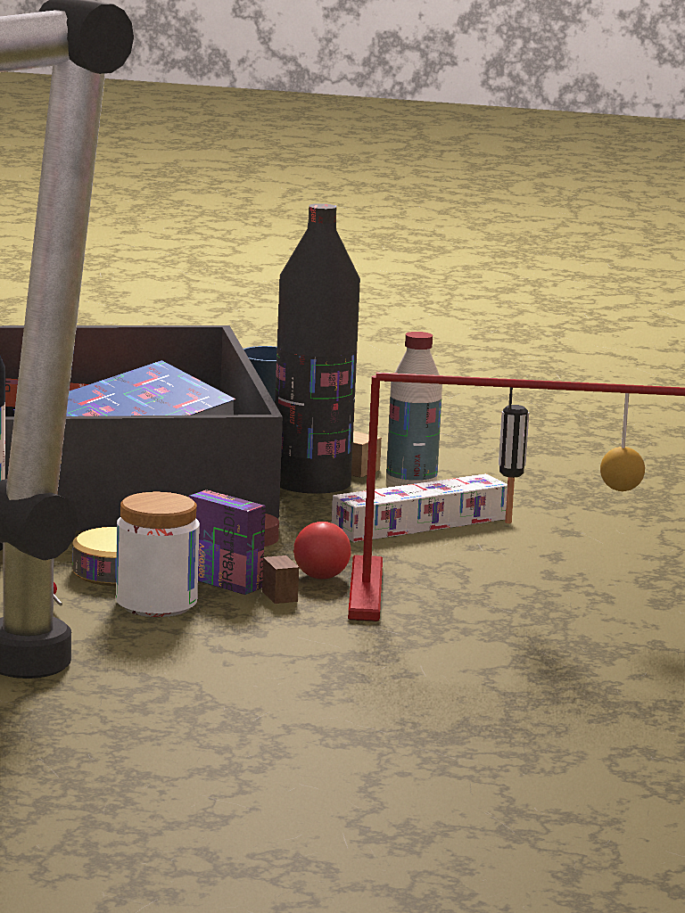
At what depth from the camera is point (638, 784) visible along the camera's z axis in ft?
6.629

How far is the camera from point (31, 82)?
220.83 inches

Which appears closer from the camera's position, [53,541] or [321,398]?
[53,541]

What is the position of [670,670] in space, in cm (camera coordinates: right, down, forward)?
(29.8, 19.5, 226.7)

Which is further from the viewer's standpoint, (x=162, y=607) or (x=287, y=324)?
(x=287, y=324)

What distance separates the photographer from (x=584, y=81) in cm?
551.0

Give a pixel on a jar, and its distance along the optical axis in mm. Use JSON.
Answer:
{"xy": [157, 555], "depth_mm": 2321}

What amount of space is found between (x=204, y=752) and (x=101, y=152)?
2.871 metres

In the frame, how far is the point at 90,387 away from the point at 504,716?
2.586ft

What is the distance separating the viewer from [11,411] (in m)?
2.934

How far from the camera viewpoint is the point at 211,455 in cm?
258.3

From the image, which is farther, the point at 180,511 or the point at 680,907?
the point at 180,511

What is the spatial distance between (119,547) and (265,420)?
30.1cm

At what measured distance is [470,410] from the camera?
10.153 ft

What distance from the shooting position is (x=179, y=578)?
7.661 feet

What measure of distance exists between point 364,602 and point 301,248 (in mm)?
486

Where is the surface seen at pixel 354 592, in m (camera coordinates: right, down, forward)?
(0.012, 0.131, 2.398)

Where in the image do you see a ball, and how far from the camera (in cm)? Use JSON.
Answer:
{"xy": [623, 469], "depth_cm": 236.9}

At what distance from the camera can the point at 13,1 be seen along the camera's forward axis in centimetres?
571.1
